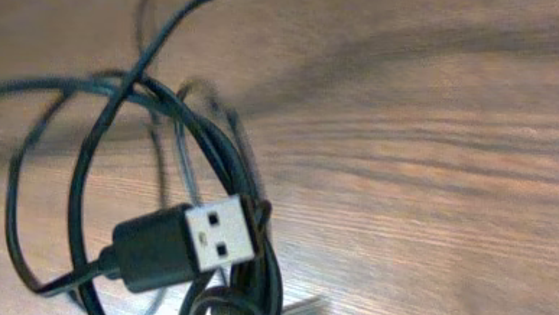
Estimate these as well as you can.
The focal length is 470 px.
Q: Where along the depth axis is point (395, 226), counting from the camera? (Unit: millimetres) Number only.
A: 229
Q: Between point (325, 203) and point (477, 85), which is at greater depth?
A: point (325, 203)
Q: Point (12, 109) — depth? (Unit: millimetres) Number only.
A: 460
Q: Estimate the distance between the camera and point (439, 119). (Unit: millimetres) Number only.
A: 220
Q: What's the camera depth reading for point (513, 67)? (Unit: millimetres) Number only.
A: 203
Q: Depth estimate for point (526, 85), please. (Unit: millimetres) Number only.
A: 200
